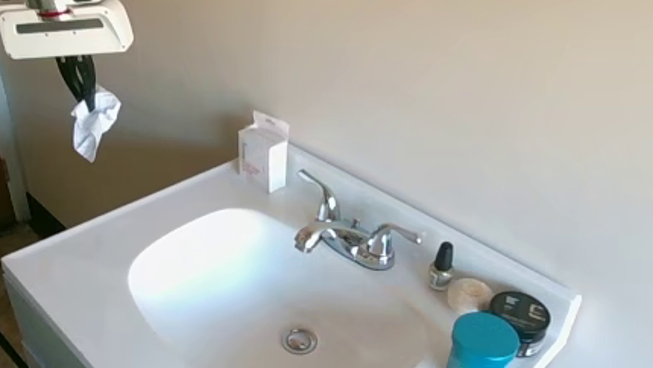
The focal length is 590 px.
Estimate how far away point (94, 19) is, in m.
0.87
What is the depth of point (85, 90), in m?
0.95
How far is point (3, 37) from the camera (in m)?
0.90
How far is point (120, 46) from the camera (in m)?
0.89
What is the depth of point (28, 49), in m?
0.91
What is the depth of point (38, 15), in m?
0.87
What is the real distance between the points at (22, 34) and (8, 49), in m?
0.04
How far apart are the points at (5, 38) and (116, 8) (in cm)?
18.6
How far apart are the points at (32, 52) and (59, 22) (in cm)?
7.2
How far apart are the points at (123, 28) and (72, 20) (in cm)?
7.7
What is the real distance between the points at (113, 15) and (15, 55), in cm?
18.4
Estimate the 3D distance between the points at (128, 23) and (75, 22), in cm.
7.6
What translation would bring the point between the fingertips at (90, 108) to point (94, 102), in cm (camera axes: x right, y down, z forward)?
0.8, -0.9, -0.3
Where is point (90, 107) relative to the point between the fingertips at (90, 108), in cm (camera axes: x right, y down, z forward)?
0.4, 0.0, -1.4
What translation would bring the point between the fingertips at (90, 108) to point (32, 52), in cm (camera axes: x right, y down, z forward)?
-6.8, -7.5, -6.6
